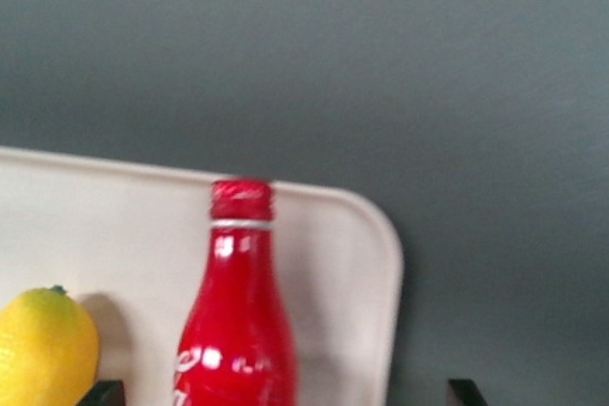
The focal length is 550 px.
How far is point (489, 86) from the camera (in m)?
0.269
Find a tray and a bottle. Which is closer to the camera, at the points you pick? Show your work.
Tray: pixel (336, 275), depth ≈ 26.6 cm
Bottle: pixel (234, 358), depth ≈ 21.0 cm
Comparison: 21.0 < 26.6
Closer: bottle
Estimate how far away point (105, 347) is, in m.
0.279
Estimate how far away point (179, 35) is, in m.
0.297
